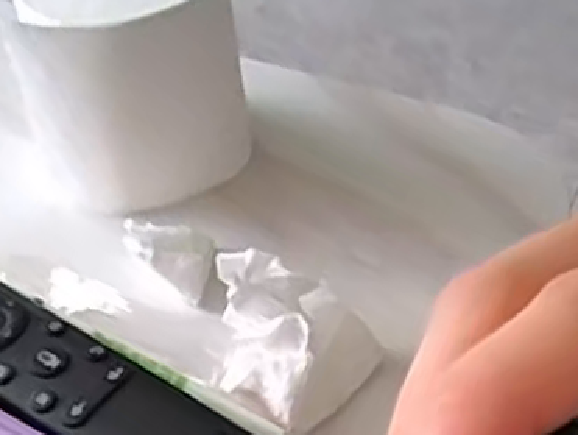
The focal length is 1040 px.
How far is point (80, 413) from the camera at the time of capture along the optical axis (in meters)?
0.36

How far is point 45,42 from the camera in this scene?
43.3 cm

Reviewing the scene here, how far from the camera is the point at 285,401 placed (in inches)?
14.75

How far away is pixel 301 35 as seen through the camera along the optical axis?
4.607 feet

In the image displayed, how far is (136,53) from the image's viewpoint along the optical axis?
1.453ft

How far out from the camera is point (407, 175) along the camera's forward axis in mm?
503

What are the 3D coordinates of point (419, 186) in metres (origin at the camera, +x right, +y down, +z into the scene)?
(0.062, -0.015, 0.493)

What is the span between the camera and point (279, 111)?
536mm

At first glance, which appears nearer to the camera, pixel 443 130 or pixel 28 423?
pixel 28 423

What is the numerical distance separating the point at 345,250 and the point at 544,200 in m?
0.10

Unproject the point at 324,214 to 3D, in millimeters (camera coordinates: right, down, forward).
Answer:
(17, -1, 483)

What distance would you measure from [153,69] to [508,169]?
169 mm

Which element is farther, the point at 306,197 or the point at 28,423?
the point at 306,197

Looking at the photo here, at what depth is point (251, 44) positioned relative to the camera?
4.629 ft

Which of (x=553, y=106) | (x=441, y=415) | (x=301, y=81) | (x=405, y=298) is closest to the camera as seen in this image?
(x=441, y=415)

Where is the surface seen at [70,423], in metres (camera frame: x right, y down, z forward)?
(-0.073, 0.069, 0.357)

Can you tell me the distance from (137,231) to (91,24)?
8.7cm

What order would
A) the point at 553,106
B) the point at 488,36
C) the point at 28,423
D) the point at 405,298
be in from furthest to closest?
the point at 488,36 > the point at 553,106 > the point at 405,298 > the point at 28,423

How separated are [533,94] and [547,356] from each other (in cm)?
116.9

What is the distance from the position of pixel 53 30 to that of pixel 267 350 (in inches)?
6.06

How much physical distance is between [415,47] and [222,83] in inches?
35.44

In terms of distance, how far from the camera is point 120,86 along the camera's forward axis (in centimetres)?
44.9

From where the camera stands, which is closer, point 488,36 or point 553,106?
point 553,106
